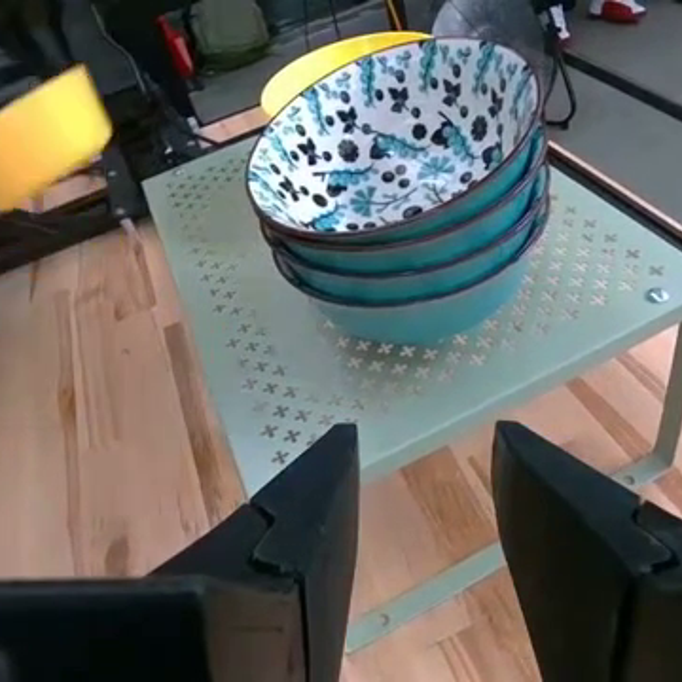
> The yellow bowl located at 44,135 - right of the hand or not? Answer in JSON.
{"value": false}
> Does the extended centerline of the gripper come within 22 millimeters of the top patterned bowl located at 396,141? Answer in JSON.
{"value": false}
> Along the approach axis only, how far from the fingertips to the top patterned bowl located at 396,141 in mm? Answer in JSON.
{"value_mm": 208}
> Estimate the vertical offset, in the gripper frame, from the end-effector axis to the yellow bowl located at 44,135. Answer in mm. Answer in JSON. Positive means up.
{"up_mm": 42}
